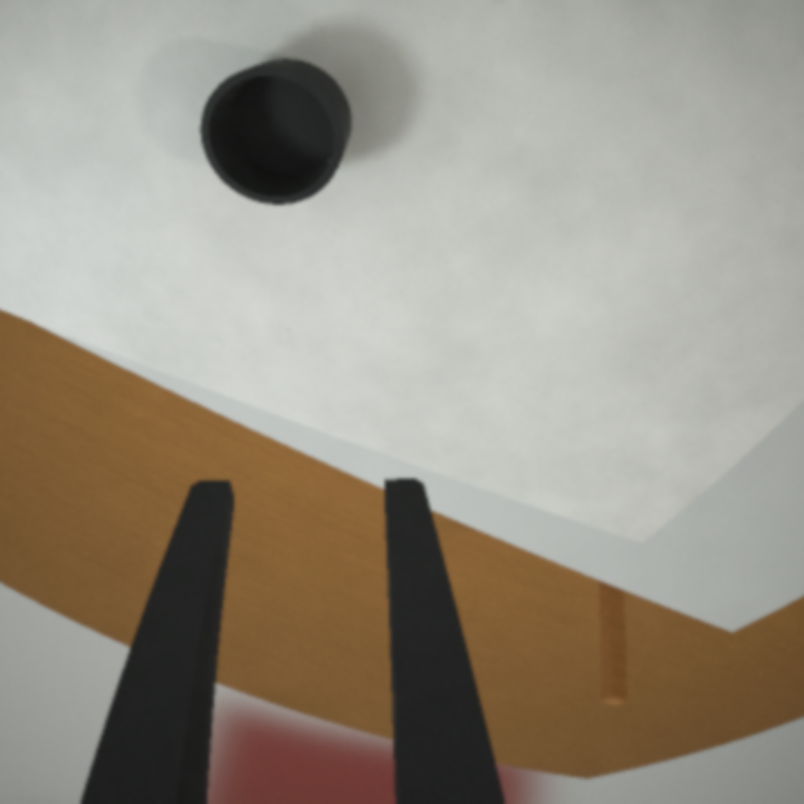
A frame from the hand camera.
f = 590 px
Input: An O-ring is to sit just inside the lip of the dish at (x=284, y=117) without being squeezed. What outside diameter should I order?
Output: 5 centimeters.
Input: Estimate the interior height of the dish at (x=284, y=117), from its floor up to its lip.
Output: 2 centimeters.
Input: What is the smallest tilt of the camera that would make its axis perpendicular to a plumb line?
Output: 45°.
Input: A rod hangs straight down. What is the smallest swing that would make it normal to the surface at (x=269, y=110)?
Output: 0°.
